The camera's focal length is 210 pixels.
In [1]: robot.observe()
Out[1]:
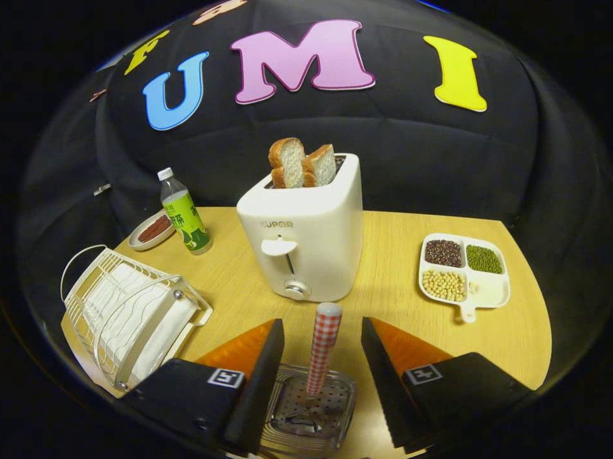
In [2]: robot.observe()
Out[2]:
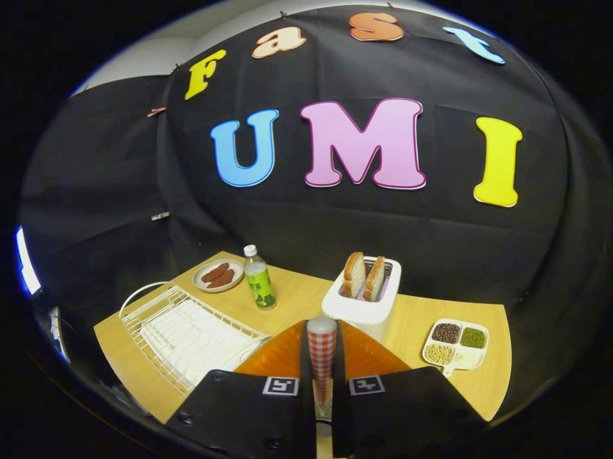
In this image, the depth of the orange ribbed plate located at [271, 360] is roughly 8 cm.
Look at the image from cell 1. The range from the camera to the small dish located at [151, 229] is 52 cm.
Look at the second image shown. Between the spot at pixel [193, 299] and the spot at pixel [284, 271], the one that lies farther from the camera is the spot at pixel [284, 271].
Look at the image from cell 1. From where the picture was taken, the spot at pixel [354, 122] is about 42 cm away.
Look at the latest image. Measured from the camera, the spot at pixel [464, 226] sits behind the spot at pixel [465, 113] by 13 cm.
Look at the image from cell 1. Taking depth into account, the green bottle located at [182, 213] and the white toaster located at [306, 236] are 30 cm apart.
